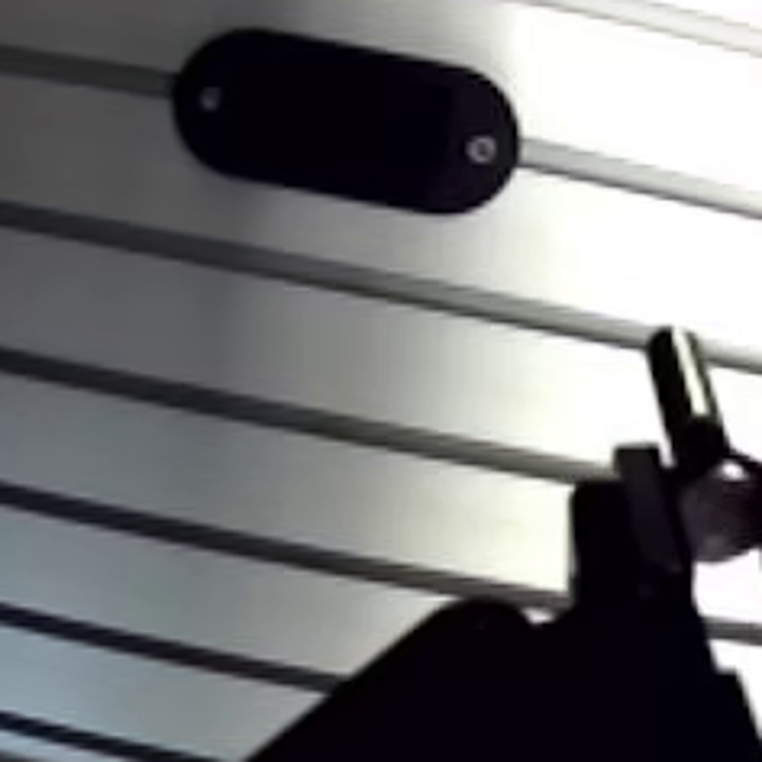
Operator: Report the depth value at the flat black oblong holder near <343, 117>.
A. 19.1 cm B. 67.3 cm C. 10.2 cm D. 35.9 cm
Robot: D
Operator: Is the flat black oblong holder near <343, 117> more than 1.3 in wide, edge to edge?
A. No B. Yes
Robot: B
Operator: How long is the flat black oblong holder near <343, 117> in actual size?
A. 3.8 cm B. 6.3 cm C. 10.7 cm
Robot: C
